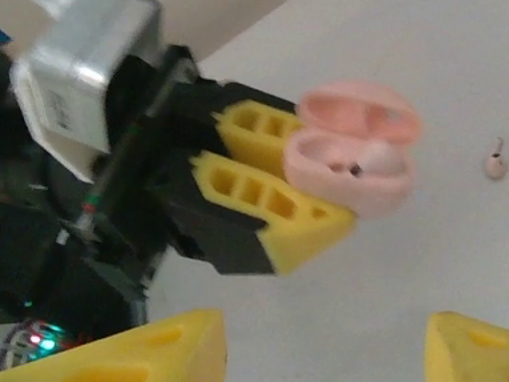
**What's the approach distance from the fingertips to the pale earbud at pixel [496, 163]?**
23.5 centimetres

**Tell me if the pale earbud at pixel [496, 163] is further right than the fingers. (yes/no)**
Yes

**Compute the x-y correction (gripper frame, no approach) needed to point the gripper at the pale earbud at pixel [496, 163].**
Right 11.4 centimetres and down 9.1 centimetres

